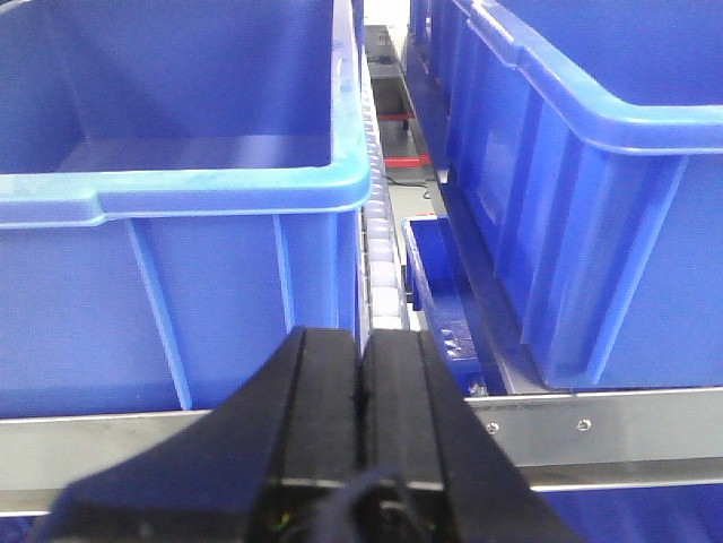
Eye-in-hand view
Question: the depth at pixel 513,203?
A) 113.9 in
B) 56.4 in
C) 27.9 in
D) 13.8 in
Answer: D

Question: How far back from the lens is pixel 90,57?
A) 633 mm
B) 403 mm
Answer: A

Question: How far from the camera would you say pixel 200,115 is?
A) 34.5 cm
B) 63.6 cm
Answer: B

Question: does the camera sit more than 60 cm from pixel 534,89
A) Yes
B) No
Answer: B

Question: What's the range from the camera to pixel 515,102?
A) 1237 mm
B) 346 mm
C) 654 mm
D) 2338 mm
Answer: B

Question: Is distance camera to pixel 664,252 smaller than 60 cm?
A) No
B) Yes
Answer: B

